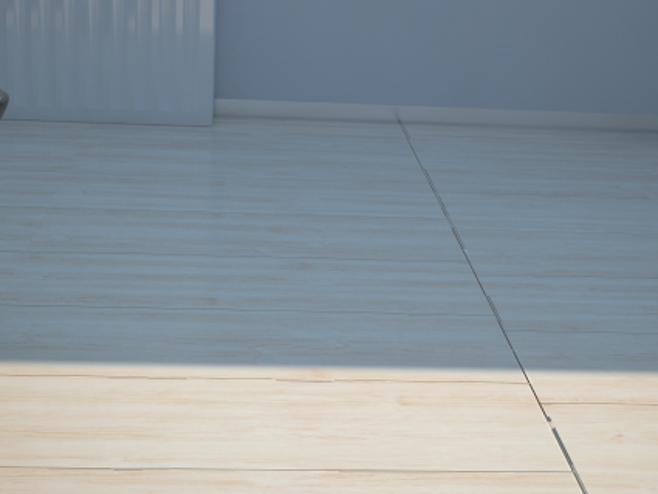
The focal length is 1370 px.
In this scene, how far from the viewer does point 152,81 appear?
307 cm

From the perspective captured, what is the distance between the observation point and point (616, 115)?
328cm

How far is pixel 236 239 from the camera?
230 centimetres

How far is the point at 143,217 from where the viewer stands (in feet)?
7.85

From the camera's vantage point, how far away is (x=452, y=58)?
3.22 metres

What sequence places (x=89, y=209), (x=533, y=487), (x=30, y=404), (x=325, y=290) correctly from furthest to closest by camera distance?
1. (x=89, y=209)
2. (x=325, y=290)
3. (x=30, y=404)
4. (x=533, y=487)

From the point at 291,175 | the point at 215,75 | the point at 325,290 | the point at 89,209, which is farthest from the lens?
the point at 215,75

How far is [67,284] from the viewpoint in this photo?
6.71 ft

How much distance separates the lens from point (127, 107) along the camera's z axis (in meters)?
3.08

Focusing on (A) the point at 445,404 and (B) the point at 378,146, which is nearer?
(A) the point at 445,404

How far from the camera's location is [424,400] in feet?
5.56

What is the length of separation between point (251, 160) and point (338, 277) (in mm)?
753

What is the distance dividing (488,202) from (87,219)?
753mm

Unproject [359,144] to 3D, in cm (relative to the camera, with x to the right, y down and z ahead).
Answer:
(7, -22, 301)

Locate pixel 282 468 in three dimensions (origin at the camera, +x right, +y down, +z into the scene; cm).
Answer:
(-5, 24, 150)

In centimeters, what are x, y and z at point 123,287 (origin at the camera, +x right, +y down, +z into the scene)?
(-30, 6, 204)

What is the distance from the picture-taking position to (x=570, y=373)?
1.79 meters

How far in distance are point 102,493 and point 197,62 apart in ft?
5.77

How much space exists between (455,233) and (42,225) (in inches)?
27.7

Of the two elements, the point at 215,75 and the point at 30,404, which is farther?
the point at 215,75

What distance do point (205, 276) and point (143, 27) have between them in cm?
109

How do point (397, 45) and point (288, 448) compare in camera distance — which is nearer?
point (288, 448)

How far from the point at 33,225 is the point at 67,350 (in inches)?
22.5
